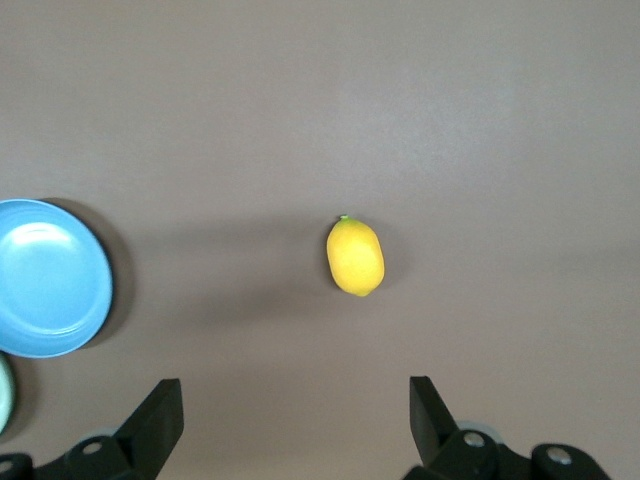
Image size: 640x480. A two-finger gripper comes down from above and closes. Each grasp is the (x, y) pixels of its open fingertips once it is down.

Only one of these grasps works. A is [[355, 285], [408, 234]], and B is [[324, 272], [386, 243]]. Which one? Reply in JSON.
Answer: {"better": "B", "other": "finger_hits_object"}

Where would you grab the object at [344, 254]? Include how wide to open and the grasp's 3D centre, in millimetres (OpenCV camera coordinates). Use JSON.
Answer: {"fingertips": [[320, 264], [389, 248]], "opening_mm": 79, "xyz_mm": [36, 16, 430]}

